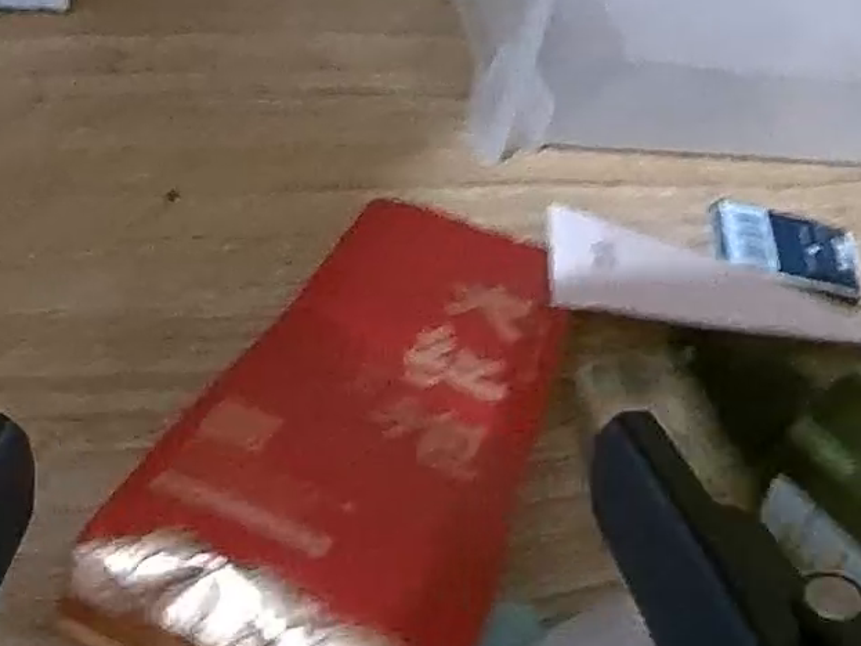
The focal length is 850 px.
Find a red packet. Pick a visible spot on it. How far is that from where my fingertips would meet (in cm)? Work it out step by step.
Where the fingertips would meet: pixel (311, 424), depth: about 13.1 cm
Red packet: pixel (301, 558), depth: about 10.6 cm
Ahead = object depth - fingertip depth = 10.6 - 13.1 = -2.5 cm
Right of the fingertips: about -0.1 cm
Down from the fingertips: about 1.3 cm
Straight-line distance = sqrt(ahead^2 + right^2 + down^2) = sqrt((-2.5)^2 + (-0.1)^2 + 1.3^2) = 2.8 cm
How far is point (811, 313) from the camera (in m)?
0.185
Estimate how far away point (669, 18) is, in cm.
20.3
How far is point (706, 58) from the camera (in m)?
0.214
